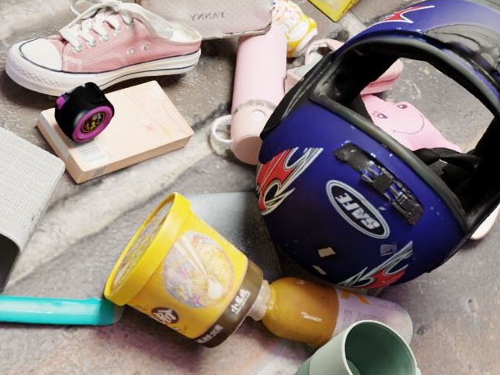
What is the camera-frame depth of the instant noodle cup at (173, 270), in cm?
69.9
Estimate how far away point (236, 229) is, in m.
0.797
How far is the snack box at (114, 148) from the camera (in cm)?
81.0
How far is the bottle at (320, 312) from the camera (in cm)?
77.3
